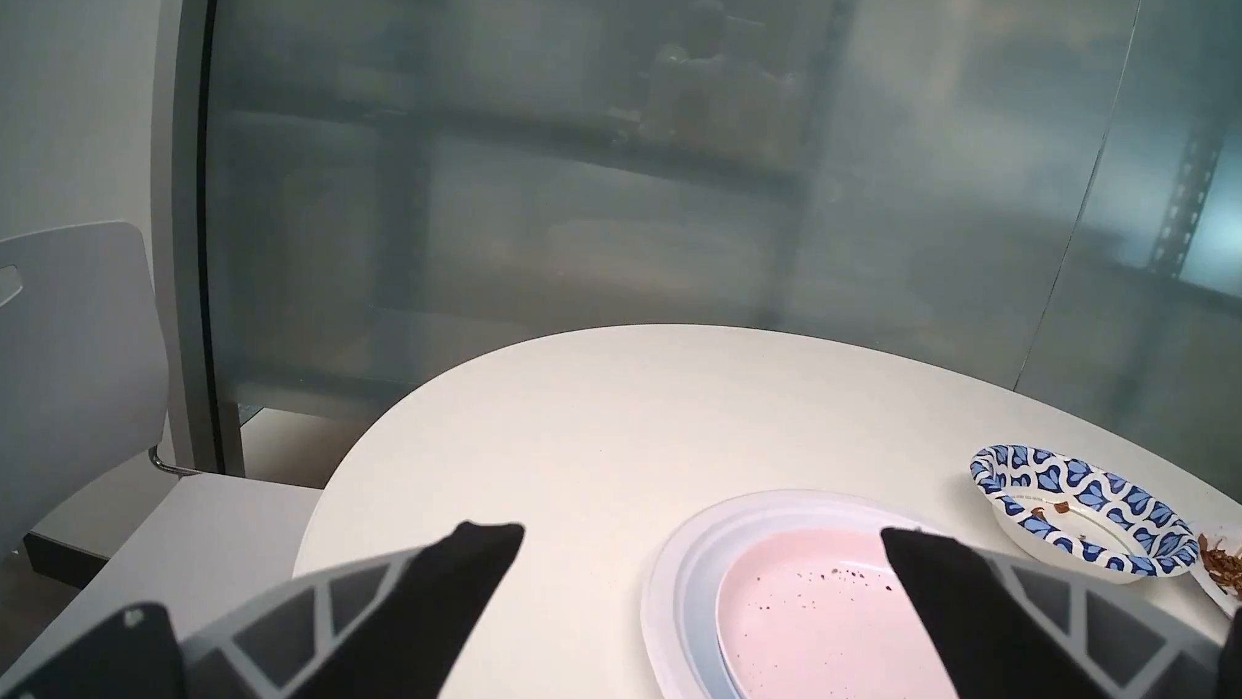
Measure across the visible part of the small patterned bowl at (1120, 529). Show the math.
True span ~ 17.1 cm
Opposite edges: (972, 477), (1197, 559)
Span in pixels = sqrt((1197 - 972)**2 + (559 - 477)**2) = 239 px
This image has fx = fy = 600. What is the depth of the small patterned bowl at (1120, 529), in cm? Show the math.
Depth = focal length * true span / span in pixels = 600 * 17.1 / 239 = 42.9 cm
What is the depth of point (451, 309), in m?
0.896
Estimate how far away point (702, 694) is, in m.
0.243
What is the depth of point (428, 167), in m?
0.813
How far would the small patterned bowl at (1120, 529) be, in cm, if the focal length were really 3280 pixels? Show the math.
Depth = focal length * true span / span in pixels = 3280 * 17.1 / 239 = 234.7 cm
